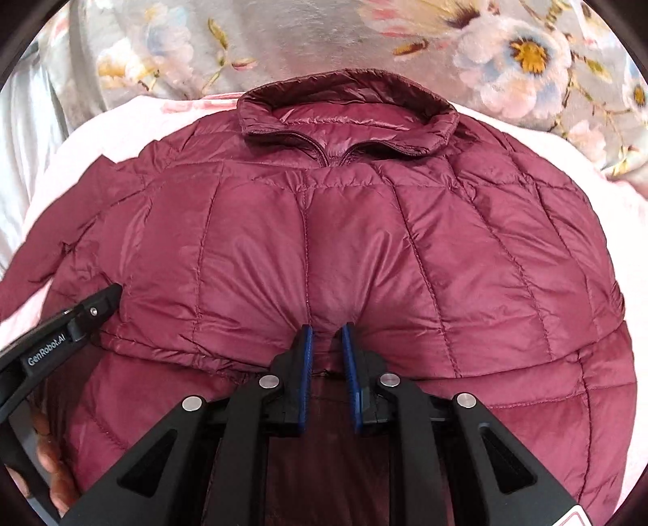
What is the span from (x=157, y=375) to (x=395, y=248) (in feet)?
0.487

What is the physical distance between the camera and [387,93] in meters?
0.233

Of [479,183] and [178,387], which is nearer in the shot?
[178,387]

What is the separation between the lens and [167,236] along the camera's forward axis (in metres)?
0.162

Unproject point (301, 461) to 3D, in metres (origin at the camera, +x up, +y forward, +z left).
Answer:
(-0.075, 0.079, 0.009)

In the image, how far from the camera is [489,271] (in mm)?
124

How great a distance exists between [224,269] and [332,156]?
143 mm

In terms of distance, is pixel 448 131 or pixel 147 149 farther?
pixel 147 149

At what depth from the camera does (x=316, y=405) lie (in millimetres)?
94

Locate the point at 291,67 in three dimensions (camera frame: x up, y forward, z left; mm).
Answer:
(322, 295, 53)

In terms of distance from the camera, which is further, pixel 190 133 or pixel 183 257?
pixel 190 133

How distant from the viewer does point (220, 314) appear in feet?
0.402

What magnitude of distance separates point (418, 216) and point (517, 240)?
0.077 m

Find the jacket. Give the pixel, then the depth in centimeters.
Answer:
[324,243], 14.6 centimeters

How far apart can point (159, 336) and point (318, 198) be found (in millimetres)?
137

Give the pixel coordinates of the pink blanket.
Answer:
[632, 219]

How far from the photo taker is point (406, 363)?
0.100 m

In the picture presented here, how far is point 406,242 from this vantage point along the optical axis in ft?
0.458

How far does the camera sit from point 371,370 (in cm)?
8.4
